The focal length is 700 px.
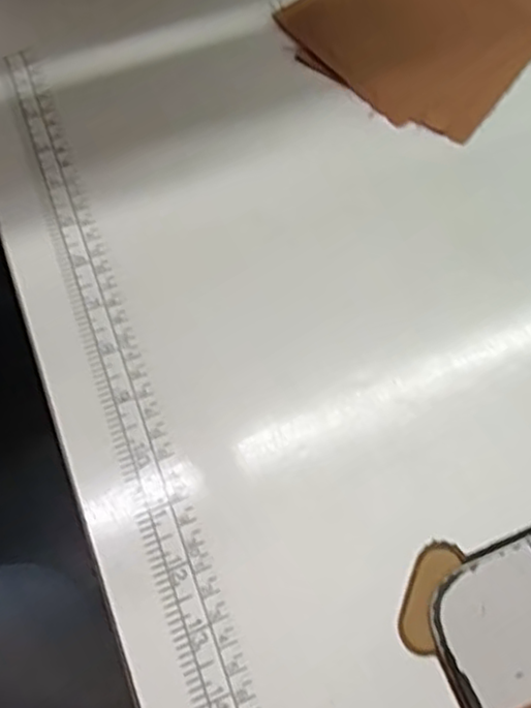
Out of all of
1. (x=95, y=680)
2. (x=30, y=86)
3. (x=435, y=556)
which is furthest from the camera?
(x=30, y=86)

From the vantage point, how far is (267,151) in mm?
372

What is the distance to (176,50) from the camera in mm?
404

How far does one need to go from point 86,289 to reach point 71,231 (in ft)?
0.118

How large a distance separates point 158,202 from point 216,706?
234 millimetres

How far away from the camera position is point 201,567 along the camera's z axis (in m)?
0.288

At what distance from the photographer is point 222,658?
27.3 centimetres

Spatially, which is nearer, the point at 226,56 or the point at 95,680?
the point at 95,680

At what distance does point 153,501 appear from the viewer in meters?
0.299

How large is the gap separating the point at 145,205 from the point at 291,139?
0.284ft

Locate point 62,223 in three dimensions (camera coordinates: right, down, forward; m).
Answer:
(-0.103, -0.066, 0.357)

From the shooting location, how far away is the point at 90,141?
0.379 metres

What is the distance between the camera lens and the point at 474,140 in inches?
14.85

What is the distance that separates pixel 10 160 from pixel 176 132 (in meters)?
0.088

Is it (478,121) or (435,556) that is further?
(478,121)

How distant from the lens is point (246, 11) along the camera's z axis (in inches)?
16.31

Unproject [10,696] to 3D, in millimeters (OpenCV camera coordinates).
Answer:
(-122, 164, 347)

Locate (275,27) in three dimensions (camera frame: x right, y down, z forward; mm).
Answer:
(6, -194, 409)

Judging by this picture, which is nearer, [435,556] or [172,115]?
[435,556]

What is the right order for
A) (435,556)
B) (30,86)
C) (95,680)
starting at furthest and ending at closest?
(30,86), (95,680), (435,556)

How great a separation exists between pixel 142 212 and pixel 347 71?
14.6cm

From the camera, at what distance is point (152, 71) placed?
15.59 inches

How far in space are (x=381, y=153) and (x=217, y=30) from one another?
129mm
